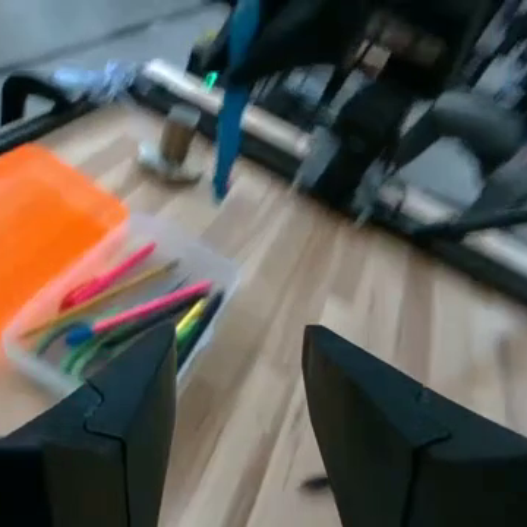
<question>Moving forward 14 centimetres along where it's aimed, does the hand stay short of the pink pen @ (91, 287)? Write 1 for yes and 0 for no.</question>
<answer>1</answer>
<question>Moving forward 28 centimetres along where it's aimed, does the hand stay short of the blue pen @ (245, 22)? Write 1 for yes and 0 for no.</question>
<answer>0</answer>
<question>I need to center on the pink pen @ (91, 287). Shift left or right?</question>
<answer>Left, judging by the image.</answer>
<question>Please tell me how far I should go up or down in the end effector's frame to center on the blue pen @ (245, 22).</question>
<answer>Move 9.3 centimetres up.</answer>
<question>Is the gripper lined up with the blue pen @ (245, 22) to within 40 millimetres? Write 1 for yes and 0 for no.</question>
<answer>0</answer>
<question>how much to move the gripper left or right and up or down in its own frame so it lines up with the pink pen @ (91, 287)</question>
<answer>It's 11.5 centimetres left and 11.1 centimetres down in the gripper's frame.</answer>
